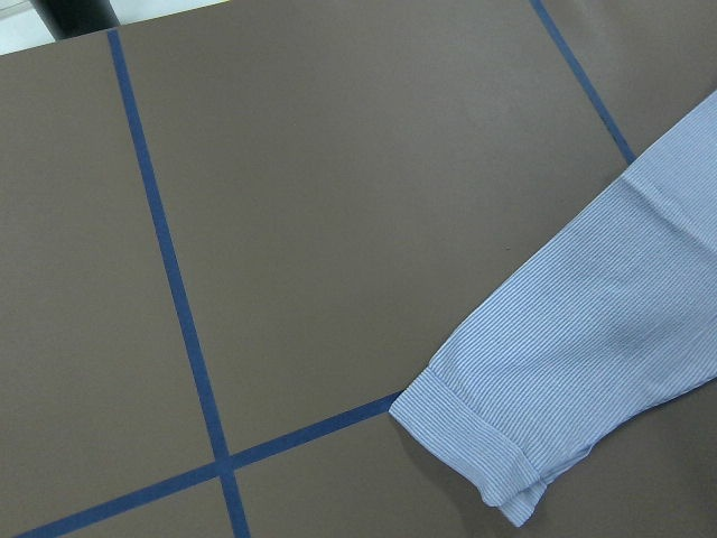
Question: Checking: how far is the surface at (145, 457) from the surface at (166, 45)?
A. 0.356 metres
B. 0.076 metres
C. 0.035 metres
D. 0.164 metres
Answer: A.

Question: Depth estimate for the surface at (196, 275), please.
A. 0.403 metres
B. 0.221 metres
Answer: A.

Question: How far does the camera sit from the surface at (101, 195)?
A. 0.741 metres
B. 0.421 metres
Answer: B.

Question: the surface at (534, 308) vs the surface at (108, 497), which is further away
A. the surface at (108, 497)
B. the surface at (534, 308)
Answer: B.

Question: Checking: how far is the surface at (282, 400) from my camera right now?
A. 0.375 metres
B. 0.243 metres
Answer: A.

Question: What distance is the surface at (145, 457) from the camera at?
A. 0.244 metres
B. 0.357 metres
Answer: B.

